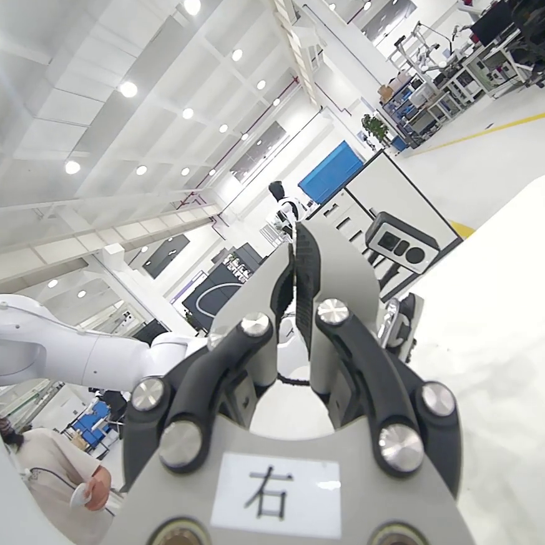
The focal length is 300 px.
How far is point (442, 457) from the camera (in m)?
0.061
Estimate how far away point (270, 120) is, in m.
6.173
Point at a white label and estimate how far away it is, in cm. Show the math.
Location: (261, 494)
Endpoints: (217, 490), (339, 501)
Size in the image = √((339 − 217)² + (501 − 490)²) = 122 px
Real size ≈ 2.2 cm
Distance = focal length × real size / size in the image = 300 × 2.2 / 122 = 5.4 cm
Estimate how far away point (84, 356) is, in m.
0.484
